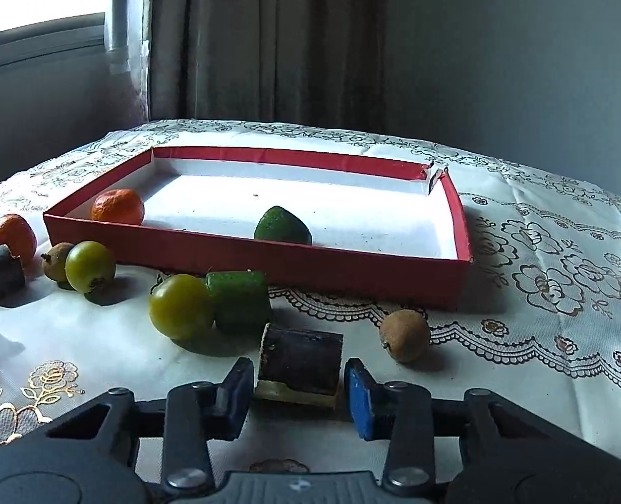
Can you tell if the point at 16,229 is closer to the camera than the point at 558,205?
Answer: yes
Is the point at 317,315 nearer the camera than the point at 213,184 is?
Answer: yes
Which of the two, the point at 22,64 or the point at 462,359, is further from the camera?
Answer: the point at 22,64
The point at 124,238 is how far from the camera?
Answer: 23.4 centimeters
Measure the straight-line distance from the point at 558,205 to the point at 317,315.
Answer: 39.1 centimeters
